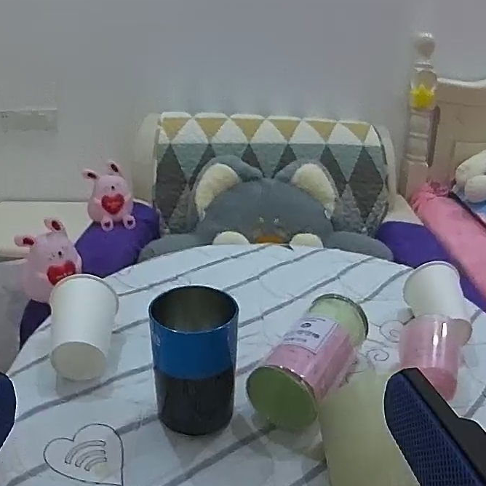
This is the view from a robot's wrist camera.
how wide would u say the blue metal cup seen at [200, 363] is 0.061 m or so.
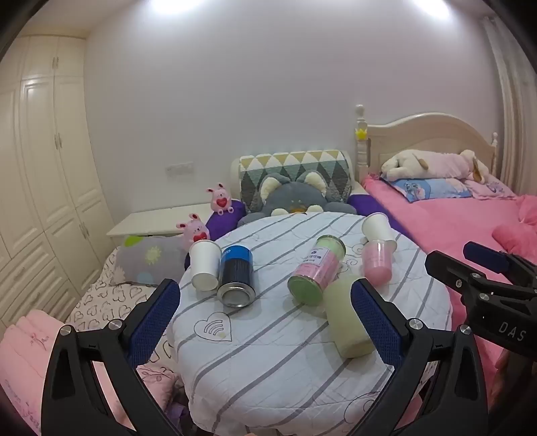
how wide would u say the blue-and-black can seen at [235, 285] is 0.056 m or so.
